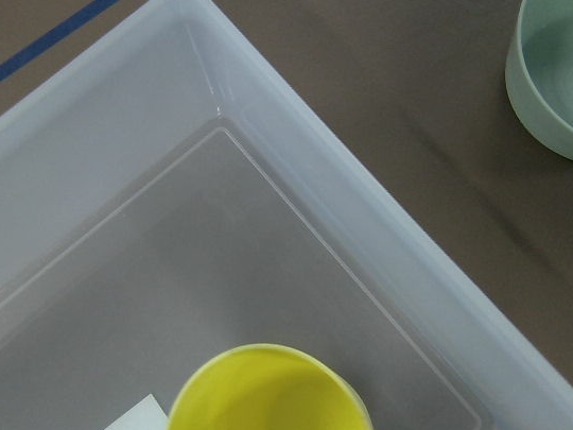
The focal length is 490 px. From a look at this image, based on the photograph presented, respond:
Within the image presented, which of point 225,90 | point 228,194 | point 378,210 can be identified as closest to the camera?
point 378,210

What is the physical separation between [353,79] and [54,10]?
7.41 inches

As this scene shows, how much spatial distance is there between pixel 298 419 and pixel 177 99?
0.163m

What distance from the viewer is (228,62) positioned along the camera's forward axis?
20.5cm

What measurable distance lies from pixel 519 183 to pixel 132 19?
21.2 cm

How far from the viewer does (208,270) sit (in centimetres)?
26.5

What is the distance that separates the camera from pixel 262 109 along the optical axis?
0.713 ft

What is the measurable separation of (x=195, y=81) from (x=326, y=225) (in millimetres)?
100

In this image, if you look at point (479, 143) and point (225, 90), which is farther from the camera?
point (479, 143)

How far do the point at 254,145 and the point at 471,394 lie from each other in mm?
172

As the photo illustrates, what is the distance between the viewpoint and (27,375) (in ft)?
0.842

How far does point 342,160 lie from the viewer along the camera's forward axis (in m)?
0.171

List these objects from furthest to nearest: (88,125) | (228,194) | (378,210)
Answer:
1. (228,194)
2. (88,125)
3. (378,210)

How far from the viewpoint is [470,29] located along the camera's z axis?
0.289 meters

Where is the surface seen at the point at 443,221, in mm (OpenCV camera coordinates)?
(84, 3, 267)

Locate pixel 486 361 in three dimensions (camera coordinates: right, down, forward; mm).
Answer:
(77, 56, 191)

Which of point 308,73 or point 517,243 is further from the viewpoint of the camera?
point 308,73

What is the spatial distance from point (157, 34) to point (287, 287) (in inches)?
5.47

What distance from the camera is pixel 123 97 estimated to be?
0.698 feet

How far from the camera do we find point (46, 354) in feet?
0.848

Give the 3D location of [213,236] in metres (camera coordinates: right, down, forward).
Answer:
(-0.040, 0.012, 0.268)

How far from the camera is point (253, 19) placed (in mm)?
294
